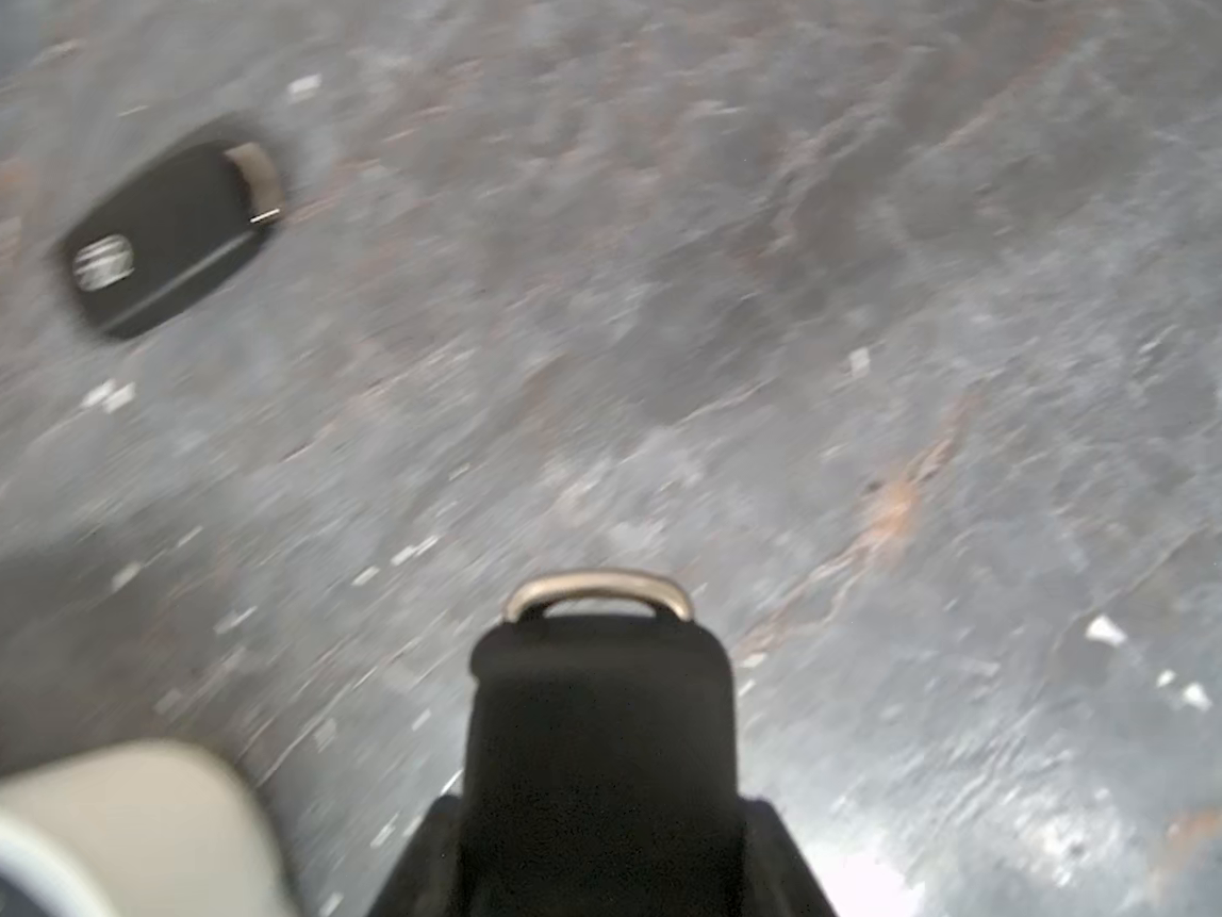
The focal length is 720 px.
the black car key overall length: 7 centimeters.
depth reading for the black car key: 20 centimeters.
